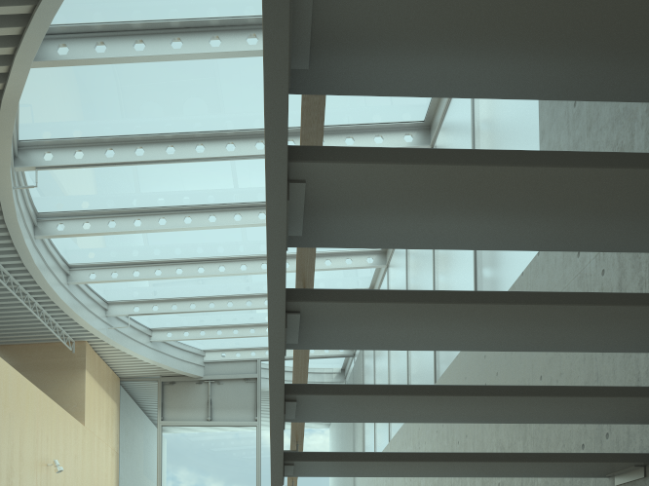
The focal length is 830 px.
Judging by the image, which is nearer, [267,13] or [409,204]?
[267,13]

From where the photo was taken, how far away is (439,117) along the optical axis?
882 cm

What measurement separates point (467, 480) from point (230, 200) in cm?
518

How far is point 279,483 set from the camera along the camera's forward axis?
324cm

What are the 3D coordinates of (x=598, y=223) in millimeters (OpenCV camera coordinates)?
(734, -45, 2373)

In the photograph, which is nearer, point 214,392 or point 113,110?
point 113,110

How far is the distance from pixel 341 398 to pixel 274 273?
0.79 metres

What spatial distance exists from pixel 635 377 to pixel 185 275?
30.2 ft

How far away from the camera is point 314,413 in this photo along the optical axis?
312cm

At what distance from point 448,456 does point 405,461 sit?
0.18 meters

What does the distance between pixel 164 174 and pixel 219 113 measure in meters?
1.37

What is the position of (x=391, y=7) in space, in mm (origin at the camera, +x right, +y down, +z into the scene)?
(129, -430, 1857)

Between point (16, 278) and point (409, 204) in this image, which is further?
point (16, 278)

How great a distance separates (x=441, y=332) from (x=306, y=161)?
2.96ft

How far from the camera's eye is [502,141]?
6378 mm

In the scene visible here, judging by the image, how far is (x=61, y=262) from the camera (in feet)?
38.6

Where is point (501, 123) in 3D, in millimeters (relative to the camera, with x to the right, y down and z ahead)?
(1240, -783, 6448)

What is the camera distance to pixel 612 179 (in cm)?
215

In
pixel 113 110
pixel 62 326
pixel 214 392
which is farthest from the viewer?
pixel 214 392

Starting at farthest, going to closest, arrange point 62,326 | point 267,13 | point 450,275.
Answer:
point 62,326, point 450,275, point 267,13

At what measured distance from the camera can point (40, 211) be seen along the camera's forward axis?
34.1 ft

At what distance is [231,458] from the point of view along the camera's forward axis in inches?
638

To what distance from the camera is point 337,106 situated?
8813 mm
